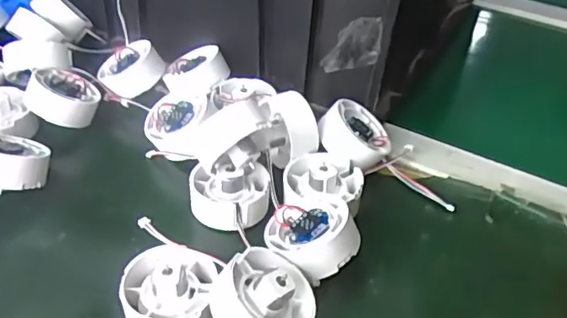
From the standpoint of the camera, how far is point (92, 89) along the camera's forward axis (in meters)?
0.47

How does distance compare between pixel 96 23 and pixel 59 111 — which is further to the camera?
pixel 96 23

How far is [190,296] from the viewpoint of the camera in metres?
0.32

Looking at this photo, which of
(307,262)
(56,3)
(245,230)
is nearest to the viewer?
(307,262)

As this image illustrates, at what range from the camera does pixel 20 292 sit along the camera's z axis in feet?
1.11

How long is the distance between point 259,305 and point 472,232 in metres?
0.17

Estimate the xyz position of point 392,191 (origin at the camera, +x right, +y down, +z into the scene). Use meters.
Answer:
(0.080, 0.024, 0.420)

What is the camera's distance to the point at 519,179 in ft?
1.44

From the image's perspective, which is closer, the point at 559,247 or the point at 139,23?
the point at 559,247

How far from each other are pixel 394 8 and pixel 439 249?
0.17m

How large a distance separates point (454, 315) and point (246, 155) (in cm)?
16.1

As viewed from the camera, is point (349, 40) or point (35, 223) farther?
point (349, 40)

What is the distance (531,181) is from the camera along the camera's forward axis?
437 millimetres

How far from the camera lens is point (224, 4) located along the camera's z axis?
47.3cm

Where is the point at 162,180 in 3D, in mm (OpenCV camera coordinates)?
(-93, 16, 433)

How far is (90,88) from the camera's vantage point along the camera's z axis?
0.47 meters

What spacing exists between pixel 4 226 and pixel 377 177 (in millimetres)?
272

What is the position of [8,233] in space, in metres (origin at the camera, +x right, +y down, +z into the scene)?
(-0.193, 0.052, 0.388)

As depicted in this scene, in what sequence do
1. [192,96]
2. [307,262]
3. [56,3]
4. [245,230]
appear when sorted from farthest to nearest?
[56,3], [192,96], [245,230], [307,262]

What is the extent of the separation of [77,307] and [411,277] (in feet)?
0.68

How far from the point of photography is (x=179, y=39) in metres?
0.53

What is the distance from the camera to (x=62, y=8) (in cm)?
51.7

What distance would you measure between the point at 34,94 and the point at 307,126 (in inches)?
8.45
